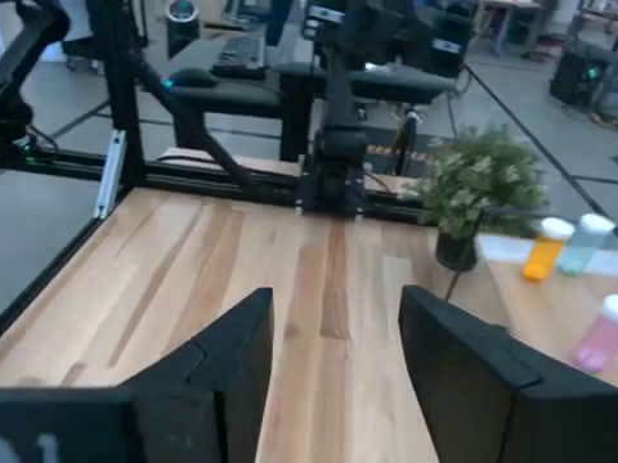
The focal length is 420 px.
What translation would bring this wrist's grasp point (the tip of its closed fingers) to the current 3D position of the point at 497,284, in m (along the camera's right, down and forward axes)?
(0.175, 0.033, 0.298)

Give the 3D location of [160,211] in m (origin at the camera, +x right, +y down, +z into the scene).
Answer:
(-0.253, -0.034, 0.701)

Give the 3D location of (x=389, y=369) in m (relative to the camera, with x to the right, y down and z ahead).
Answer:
(0.093, 0.162, 0.489)

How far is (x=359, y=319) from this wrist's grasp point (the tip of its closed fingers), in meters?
0.455

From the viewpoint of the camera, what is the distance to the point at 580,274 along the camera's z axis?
1.410 ft

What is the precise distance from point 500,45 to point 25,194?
5852 millimetres

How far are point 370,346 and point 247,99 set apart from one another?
763 millimetres

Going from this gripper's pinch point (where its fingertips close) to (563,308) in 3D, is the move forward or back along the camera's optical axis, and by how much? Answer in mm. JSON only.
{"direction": "forward", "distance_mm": 277}

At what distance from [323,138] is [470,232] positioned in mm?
270

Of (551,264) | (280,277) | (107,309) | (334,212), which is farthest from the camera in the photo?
(334,212)

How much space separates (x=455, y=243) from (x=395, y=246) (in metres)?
0.103

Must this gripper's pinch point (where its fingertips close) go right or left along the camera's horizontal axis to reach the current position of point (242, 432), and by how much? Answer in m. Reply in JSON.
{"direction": "left", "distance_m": 0.019}

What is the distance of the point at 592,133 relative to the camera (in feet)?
13.066

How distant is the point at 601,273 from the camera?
439mm

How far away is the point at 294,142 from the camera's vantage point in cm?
114.2

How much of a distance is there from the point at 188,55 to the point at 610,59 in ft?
15.939

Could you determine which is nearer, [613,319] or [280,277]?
[613,319]

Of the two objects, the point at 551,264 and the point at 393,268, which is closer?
the point at 551,264

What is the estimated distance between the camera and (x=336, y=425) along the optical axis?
42.3 centimetres

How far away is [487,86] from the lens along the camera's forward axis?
4.826 meters

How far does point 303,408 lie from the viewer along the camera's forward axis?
43.5cm

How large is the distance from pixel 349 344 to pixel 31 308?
15.54 inches

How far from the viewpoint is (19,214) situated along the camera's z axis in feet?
6.570

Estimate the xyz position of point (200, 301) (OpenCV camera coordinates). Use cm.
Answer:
(-14.3, 9.2, 54.4)

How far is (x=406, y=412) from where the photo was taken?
0.445 m

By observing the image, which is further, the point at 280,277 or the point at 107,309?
the point at 280,277

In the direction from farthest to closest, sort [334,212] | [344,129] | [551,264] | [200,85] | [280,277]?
[200,85], [334,212], [344,129], [280,277], [551,264]
